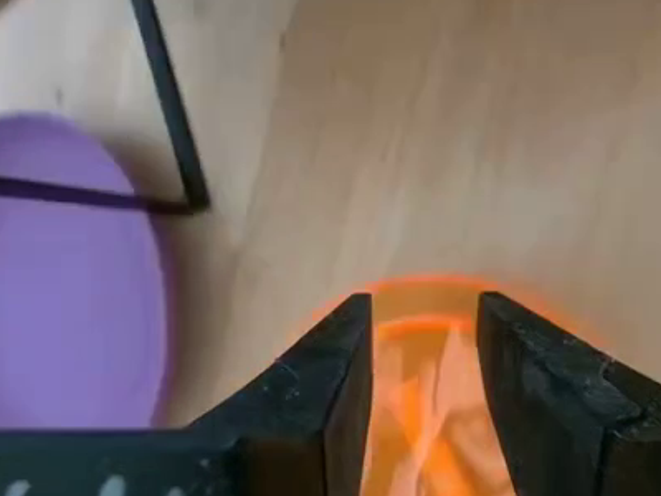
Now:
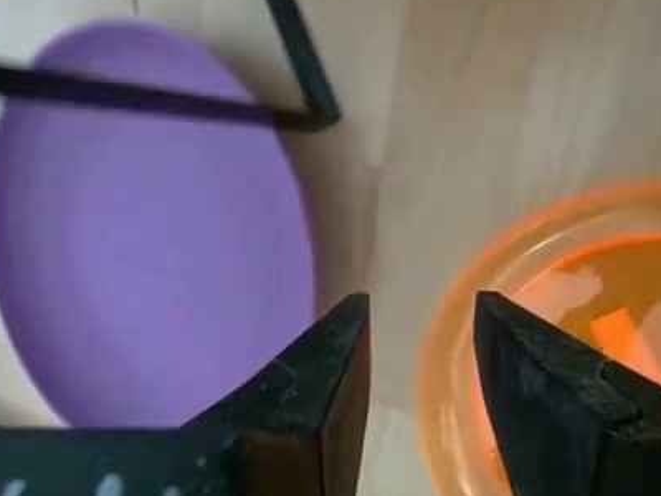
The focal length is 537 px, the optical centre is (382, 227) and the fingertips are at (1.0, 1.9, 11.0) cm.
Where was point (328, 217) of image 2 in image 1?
[192, 295]
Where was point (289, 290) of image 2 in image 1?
[144, 371]
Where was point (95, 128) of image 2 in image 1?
[0, 214]
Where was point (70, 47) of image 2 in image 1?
out of view
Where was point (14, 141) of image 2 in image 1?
out of view
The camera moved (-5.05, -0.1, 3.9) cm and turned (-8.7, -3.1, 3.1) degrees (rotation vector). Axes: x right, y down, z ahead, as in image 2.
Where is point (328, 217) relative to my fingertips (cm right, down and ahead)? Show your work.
Match in image 1: (192, 295)
Lens distortion: small
Corrected for the turn = (192, 295) rotated by (8.7, 3.1, -3.1) degrees = (227, 222)
Shift in x = 227 - 328 = -101 px
Pixels from centre = 227 - 382 = -155 px
Depth = (focal length * move right - pixels from centre * move ahead) / shift = (537 * (-5.05) - (-155) * 3.9) / (-101) = (-2711.85 - (-604.5)) / (-101) = -2107.35 / (-101) = 20.9 cm
Right of the camera = (x - centre x) * depth / focal length = (328 - 382) * 20.9 / 537 = -2.1 cm
Down from the camera = (y - centre y) * depth / focal length = (217 - 227) * 20.9 / 537 = -0.4 cm
From the fingertips = (right, down, depth) - fingertips = (-2.1, -0.4, 20.9) - (1.0, 1.9, 11.0) = (-3.1, -2.3, 9.9) cm
Between the fingers? no
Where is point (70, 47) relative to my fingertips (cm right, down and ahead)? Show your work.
Match in image 1: out of view, so can't triangulate
Depth by eye ~ 25.3 cm
Right of the camera ~ -14.9 cm
Down from the camera ~ -8.6 cm
From the fingertips = (right, down, depth) - fingertips = (-14.9, -8.6, 25.3) - (1.0, 1.9, 11.0) = (-15.9, -10.5, 14.3) cm
Between the fingers? no
